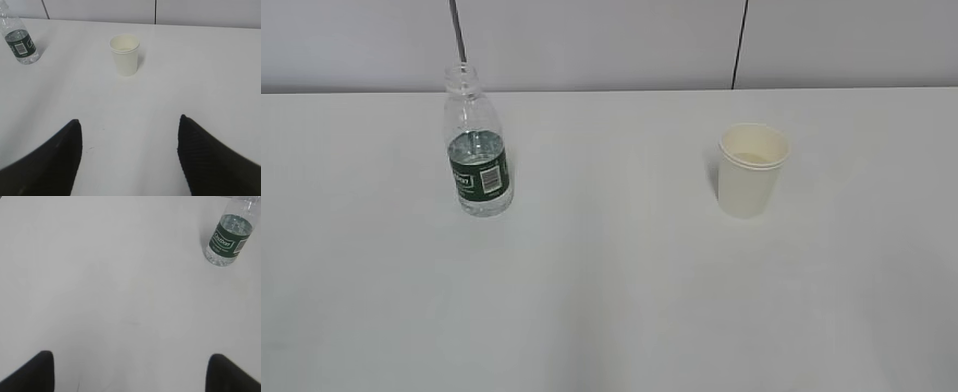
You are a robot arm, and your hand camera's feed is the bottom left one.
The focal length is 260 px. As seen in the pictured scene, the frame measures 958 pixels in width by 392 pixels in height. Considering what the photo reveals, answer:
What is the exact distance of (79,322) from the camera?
0.391m

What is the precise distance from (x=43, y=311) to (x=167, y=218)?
35.3cm

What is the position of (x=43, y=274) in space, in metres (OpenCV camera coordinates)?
(-0.147, -0.032, 0.445)

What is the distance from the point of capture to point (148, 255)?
0.505m

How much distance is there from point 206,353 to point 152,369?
0.085 m

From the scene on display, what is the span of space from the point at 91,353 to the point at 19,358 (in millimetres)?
93

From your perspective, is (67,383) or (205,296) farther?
(205,296)

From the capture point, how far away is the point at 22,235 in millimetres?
505

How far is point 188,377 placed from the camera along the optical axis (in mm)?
354

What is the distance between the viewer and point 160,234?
0.554 m

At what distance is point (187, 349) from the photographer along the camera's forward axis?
1.248 feet

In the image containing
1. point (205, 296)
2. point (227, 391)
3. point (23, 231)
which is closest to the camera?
point (227, 391)

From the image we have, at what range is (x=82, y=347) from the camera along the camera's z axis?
366 mm

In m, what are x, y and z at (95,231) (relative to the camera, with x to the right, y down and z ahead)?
(-0.072, -0.128, 0.538)

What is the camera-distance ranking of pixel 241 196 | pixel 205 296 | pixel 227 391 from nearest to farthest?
pixel 227 391 → pixel 241 196 → pixel 205 296

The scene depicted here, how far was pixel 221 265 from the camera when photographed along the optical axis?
50.4 cm

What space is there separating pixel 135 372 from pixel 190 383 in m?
0.073

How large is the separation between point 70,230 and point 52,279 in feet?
0.451

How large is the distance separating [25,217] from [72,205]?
0.353 feet

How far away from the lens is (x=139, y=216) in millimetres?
590

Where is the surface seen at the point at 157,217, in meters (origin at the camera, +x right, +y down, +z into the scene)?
(0.060, -0.173, 0.595)

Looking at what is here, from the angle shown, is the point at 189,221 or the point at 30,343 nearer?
the point at 30,343

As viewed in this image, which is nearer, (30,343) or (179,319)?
(30,343)
